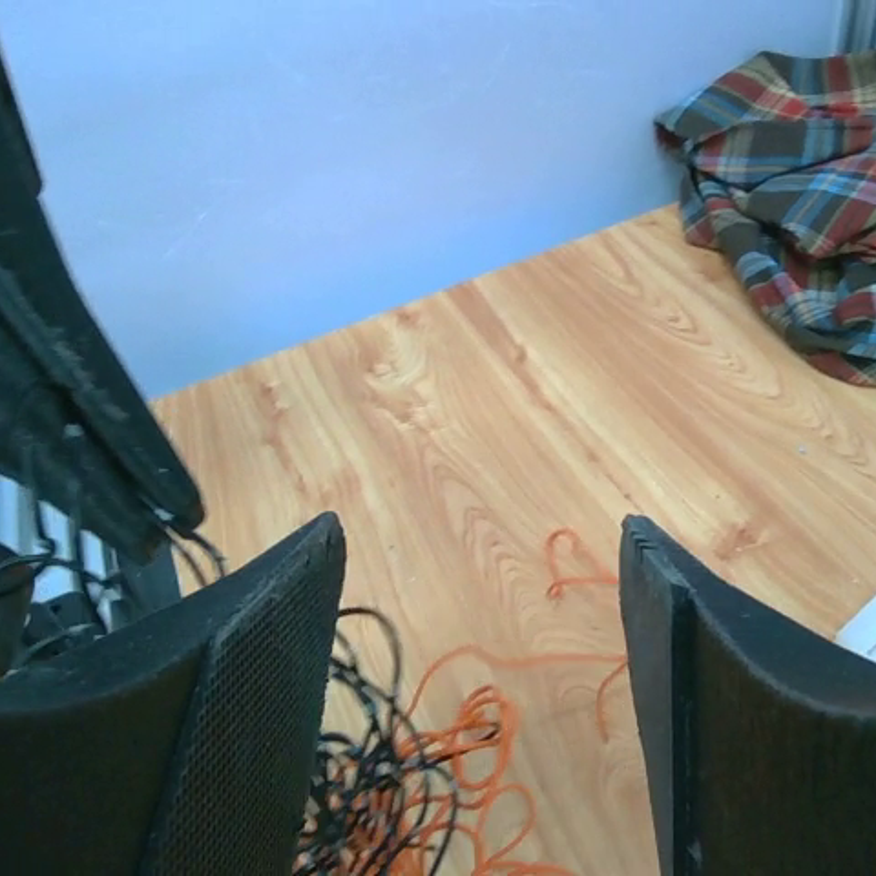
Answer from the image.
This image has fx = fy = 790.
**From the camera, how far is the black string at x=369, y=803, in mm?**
346 millimetres

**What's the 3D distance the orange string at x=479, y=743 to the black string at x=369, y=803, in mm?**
54 millimetres

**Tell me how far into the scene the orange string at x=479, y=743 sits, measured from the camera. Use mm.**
362 millimetres

